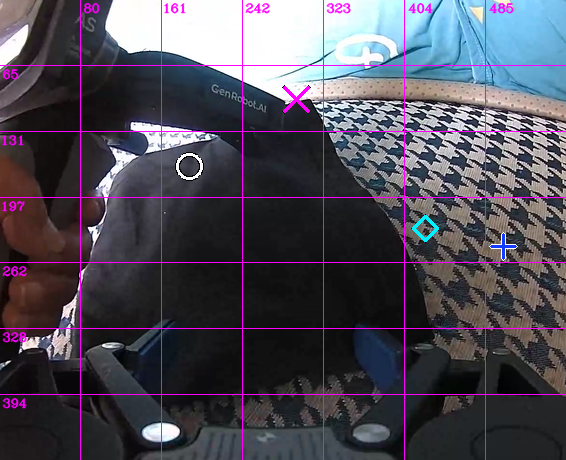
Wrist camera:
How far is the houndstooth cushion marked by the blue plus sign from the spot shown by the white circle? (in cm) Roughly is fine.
approximately 21 centimetres
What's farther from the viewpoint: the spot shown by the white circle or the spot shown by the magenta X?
the spot shown by the magenta X
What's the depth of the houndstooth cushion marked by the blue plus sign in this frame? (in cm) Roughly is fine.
approximately 17 centimetres
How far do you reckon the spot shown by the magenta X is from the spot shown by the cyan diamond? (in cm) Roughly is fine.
approximately 26 centimetres
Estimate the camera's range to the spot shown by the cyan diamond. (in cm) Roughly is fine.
approximately 19 centimetres
